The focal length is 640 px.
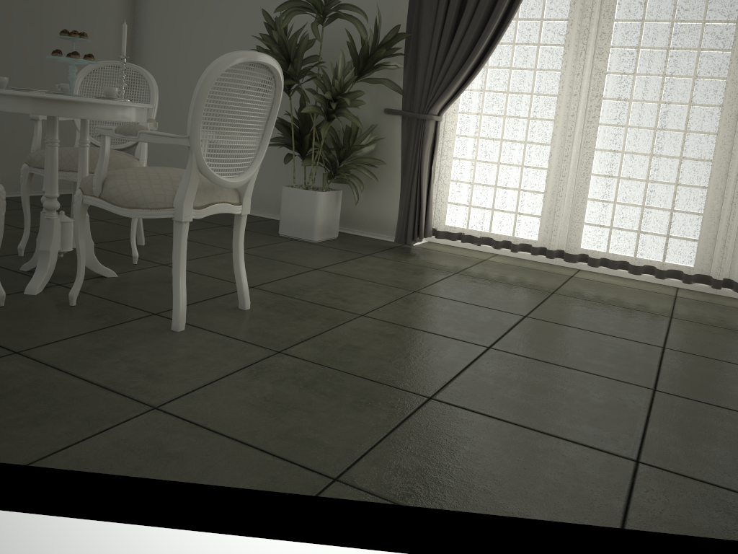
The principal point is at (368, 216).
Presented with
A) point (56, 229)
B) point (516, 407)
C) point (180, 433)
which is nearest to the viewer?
point (180, 433)

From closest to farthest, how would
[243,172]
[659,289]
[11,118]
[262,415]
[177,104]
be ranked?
[262,415] → [243,172] → [659,289] → [11,118] → [177,104]

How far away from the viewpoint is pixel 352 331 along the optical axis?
8.50 ft

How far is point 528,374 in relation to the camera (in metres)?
2.30

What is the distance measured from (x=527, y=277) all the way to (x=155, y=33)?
3.96 metres

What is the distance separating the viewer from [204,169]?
92.0 inches

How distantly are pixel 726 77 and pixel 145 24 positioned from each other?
15.4 ft

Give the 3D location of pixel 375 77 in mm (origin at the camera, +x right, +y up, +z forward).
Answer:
(46, 1036, 4736)

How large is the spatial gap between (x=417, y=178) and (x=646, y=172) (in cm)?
141

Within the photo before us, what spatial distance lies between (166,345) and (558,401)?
1.35m

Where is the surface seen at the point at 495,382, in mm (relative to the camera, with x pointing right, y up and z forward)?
(437, -572, 2197)

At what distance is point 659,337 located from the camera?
2.95 m

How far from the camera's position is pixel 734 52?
357 centimetres

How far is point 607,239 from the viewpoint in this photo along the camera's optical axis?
402cm

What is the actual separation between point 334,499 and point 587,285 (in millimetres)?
2734

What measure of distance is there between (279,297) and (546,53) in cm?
236

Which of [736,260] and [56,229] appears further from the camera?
[736,260]

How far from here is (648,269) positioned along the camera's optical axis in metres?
3.94

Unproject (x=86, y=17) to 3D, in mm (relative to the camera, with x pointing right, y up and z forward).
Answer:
(-2402, 1694, 5418)

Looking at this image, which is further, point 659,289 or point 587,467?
point 659,289

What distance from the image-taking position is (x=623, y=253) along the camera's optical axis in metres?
4.00

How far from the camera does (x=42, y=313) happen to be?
8.00 feet

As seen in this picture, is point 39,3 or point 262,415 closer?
point 262,415
